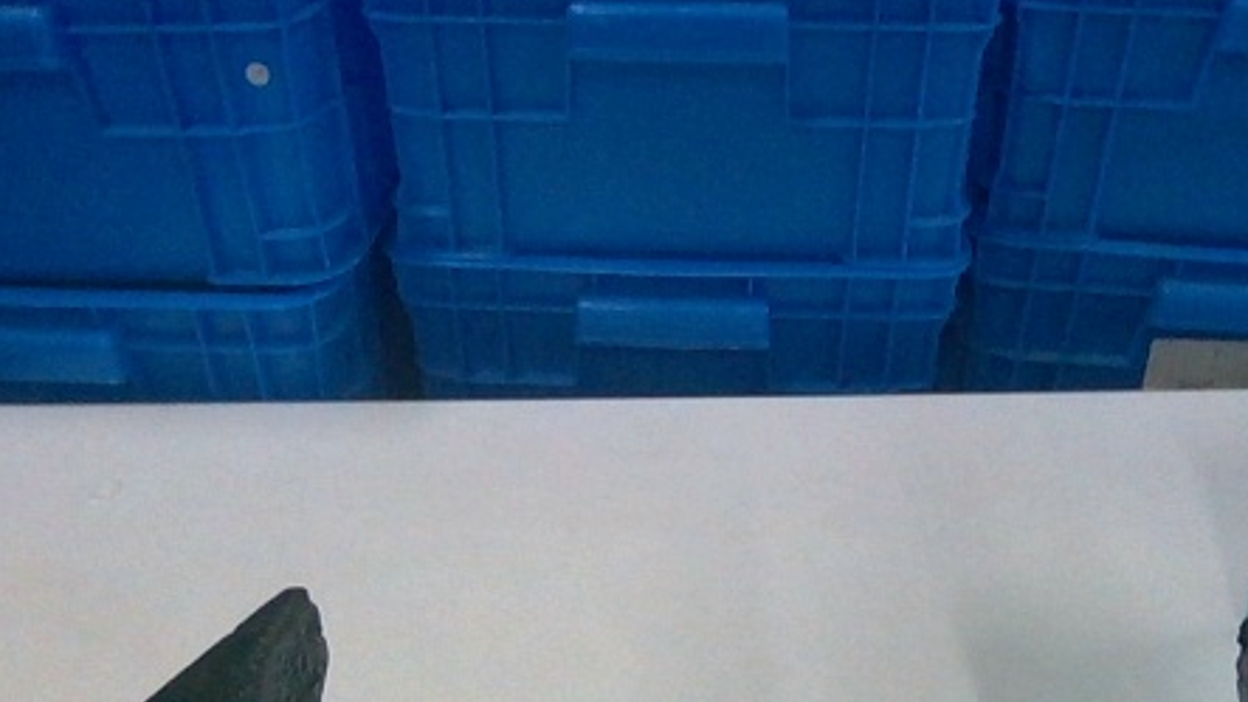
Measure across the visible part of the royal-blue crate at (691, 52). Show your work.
True size ≈ 29.0 cm
Edge pixels: (384, 52), (981, 52)
Size in pixels = 981 − 384 = 597 px
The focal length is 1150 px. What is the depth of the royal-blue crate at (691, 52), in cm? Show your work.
Distance from the camera = focal length × true size / size in pixels = 1150 × 29.0 / 597 = 55.9 cm
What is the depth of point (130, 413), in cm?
57.7
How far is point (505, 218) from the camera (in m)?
0.602
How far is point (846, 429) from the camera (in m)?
0.567
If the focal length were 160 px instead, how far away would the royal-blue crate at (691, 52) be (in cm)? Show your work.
Distance from the camera = focal length × true size / size in pixels = 160 × 29.0 / 597 = 7.8 cm
